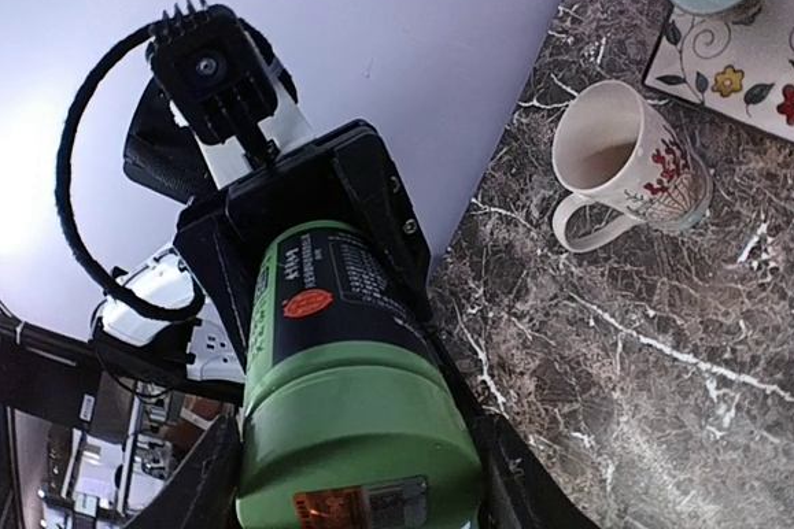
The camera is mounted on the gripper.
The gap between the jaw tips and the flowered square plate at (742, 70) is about 45 centimeters.
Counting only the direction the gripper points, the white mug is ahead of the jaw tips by 21 centimeters.
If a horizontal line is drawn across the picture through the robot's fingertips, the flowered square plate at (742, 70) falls above it.
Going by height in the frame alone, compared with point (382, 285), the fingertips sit lower.
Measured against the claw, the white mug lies right.
